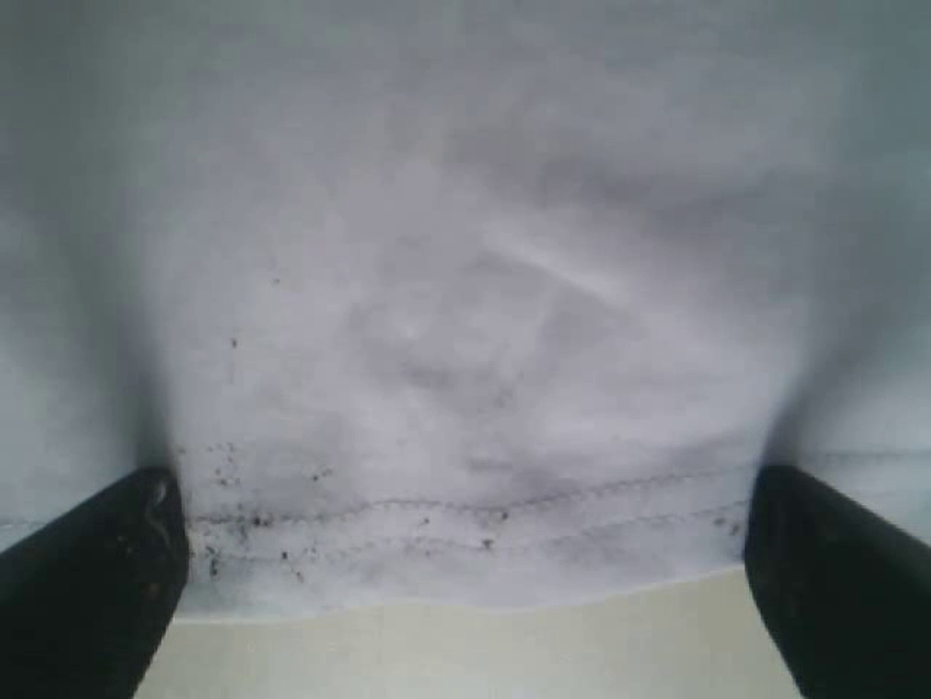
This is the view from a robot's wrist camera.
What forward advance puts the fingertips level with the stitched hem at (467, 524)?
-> 0.6 centimeters
